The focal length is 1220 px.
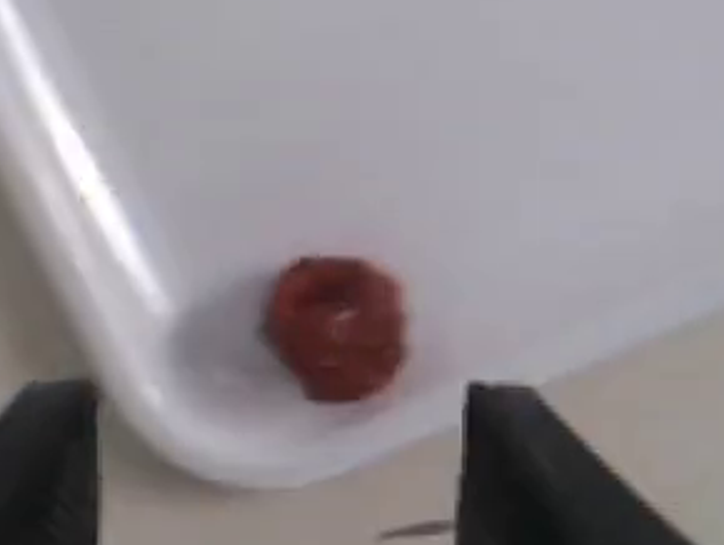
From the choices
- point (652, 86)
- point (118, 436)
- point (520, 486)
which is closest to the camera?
point (520, 486)

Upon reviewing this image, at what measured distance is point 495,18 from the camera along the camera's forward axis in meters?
0.20

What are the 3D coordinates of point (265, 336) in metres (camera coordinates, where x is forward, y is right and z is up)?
(0.218, -0.017, -0.011)

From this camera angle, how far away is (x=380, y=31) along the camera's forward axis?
20.7 cm

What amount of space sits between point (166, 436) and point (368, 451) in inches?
1.40

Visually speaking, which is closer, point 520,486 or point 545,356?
point 520,486

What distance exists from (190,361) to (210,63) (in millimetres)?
52

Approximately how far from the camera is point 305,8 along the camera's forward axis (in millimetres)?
206

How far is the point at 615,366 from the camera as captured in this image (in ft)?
0.72

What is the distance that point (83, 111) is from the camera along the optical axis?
20.7 centimetres

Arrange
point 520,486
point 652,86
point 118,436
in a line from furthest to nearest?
point 118,436
point 652,86
point 520,486

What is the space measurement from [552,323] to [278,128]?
0.191 ft

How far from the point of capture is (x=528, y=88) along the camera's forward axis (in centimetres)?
20.8

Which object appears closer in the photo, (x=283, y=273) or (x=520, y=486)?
(x=520, y=486)

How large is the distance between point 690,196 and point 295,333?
0.07m

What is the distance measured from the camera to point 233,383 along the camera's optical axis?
0.715 feet

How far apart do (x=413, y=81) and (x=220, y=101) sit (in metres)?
0.03

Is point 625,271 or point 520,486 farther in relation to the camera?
point 625,271

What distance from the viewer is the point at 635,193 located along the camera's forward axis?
0.21 metres

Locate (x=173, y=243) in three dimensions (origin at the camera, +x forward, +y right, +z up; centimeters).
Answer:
(21.5, -3.3, 0.5)

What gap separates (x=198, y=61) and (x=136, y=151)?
0.064ft

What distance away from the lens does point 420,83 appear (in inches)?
8.21

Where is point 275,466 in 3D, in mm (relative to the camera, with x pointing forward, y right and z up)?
(218, -15, -33)
